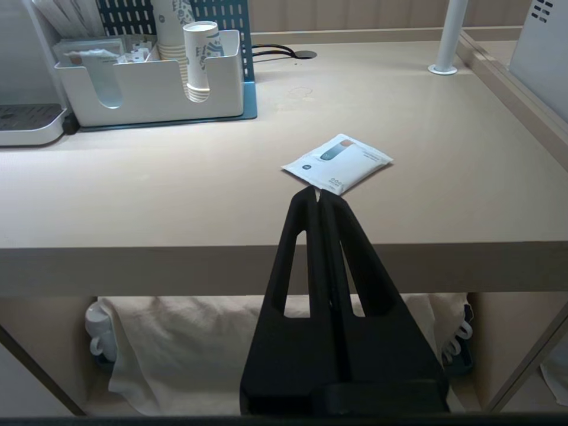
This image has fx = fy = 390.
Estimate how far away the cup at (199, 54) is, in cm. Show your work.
Real span ≈ 5.8 cm
Endpoints: (187, 56), (223, 53)
Span in the image = √((223 - 187)² + (56 - 53)²) = 36 px
Depth = focal length × real span / span in the image = 390 × 5.8 / 36 = 62.8 cm
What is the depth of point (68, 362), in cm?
75.0
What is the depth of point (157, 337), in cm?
78.6
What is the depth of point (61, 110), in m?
0.66
